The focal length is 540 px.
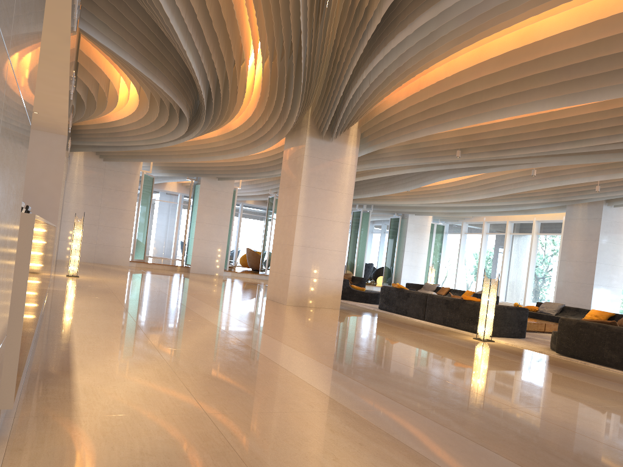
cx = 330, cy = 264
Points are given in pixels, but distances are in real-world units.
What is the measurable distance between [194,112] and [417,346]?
784cm

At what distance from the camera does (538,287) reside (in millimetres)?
20315

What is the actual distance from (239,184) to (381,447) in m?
18.7

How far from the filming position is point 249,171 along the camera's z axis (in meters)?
17.7

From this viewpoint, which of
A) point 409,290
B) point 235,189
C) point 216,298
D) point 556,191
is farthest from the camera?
point 235,189

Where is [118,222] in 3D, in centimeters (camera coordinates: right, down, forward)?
(-739, -146, 1883)

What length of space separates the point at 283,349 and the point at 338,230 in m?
6.07

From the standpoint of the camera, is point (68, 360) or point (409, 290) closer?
point (68, 360)

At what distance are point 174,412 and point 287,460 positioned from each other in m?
0.90

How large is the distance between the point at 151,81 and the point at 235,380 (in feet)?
21.5

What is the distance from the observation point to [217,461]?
2.54m

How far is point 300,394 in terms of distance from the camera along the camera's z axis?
13.0ft

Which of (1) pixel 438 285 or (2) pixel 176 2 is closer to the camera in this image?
(2) pixel 176 2

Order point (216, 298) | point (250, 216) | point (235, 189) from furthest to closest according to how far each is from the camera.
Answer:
point (250, 216), point (235, 189), point (216, 298)

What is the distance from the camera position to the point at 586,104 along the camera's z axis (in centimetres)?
861

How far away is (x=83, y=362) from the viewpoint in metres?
4.14

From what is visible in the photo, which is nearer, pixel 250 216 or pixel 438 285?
pixel 438 285

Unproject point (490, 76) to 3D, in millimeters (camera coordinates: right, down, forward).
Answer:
(2300, -2701, 7733)

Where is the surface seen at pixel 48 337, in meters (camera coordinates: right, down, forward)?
(-2.58, 0.67, 4.93)

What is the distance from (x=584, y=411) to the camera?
14.9 ft

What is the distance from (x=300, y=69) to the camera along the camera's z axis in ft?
32.6

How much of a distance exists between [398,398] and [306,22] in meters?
4.83

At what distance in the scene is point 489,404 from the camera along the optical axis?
14.3 feet
